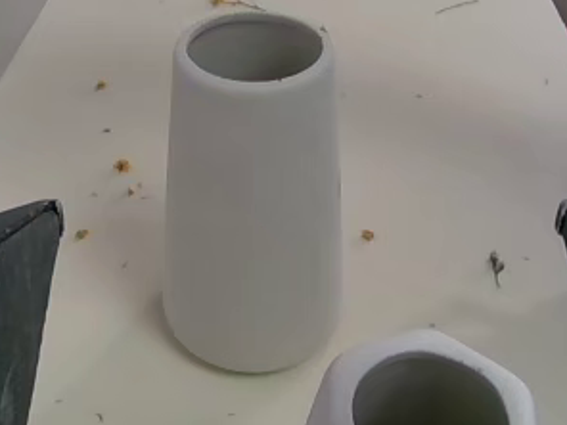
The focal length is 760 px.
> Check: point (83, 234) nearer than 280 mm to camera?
no
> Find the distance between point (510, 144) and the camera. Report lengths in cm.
44.1
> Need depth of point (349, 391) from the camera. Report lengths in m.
0.155
